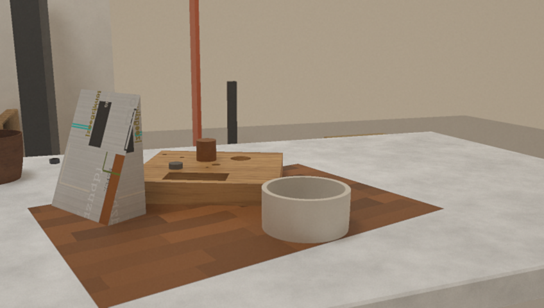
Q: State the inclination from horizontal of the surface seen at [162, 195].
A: 90°
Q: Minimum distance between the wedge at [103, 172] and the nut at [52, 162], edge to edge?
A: 18.7 cm
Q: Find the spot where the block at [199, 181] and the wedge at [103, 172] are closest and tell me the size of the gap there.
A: 0.7 cm
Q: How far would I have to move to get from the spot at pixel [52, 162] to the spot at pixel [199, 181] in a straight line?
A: 30.6 cm
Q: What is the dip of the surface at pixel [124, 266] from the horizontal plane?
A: 0°
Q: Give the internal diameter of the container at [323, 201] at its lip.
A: 7.5 cm
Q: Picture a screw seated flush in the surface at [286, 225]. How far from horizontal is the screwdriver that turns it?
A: 1°
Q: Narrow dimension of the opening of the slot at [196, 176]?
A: 3.3 cm
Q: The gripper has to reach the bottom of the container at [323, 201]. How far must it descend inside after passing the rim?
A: 3.3 cm
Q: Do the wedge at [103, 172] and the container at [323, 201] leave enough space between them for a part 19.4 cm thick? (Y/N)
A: N
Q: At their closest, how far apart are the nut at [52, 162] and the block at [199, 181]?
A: 16.0 cm
